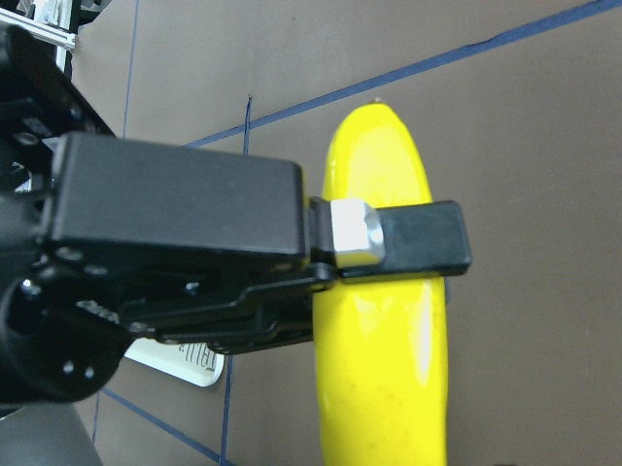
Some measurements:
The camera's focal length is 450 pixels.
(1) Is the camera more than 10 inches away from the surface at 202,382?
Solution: Yes.
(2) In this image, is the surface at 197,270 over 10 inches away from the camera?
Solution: No.
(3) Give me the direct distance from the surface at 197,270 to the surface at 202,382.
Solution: About 18.7 inches, straight-line.
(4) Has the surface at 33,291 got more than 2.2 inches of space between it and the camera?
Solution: Yes.
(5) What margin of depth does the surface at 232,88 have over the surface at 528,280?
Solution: Close to 11.4 inches.
